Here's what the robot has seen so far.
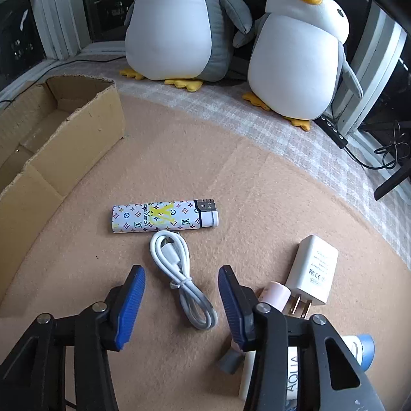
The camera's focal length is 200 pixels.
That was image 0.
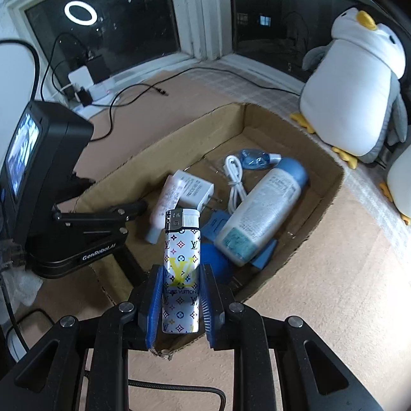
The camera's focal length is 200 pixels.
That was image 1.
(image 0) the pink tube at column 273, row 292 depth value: 11.5 cm
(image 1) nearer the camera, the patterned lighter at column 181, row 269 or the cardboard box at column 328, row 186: the patterned lighter
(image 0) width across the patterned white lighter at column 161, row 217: 2.2 cm
